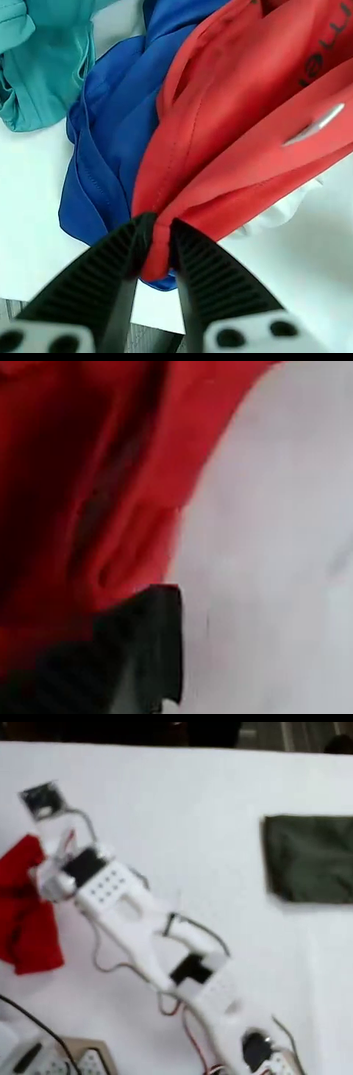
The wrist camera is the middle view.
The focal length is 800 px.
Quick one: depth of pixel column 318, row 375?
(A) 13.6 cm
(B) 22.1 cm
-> (B) 22.1 cm
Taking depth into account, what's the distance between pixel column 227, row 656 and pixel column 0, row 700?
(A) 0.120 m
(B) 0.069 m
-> (A) 0.120 m
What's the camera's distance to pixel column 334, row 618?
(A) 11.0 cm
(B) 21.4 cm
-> (B) 21.4 cm
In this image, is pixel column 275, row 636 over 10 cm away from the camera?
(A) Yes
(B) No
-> (A) Yes
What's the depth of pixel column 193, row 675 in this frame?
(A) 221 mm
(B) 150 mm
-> (A) 221 mm
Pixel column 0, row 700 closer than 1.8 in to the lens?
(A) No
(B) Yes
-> (A) No
